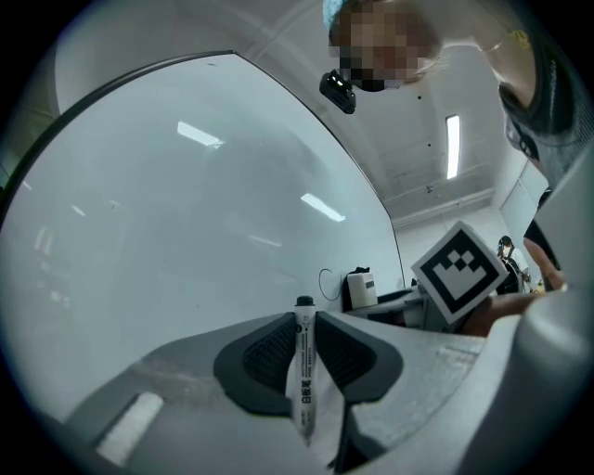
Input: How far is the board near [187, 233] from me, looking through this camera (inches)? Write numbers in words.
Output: three inches
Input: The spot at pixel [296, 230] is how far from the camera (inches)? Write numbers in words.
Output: seven inches
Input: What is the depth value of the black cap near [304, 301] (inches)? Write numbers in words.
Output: four inches
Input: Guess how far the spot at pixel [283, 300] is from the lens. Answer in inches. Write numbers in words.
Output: five inches
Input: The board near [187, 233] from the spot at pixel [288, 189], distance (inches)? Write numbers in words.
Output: five inches
